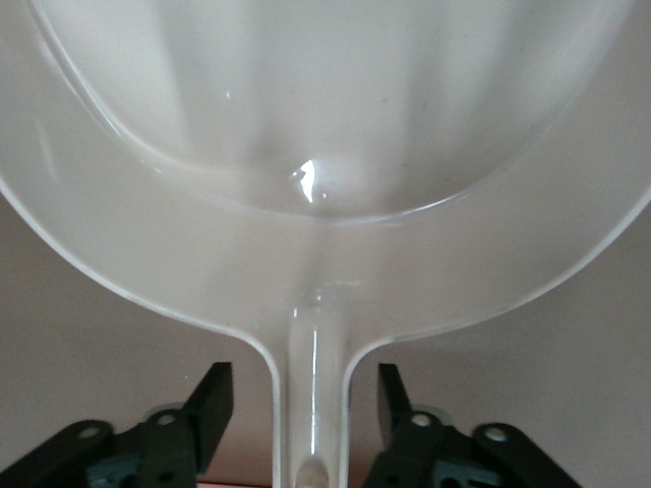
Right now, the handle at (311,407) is 2.3 centimeters from the gripper tips.
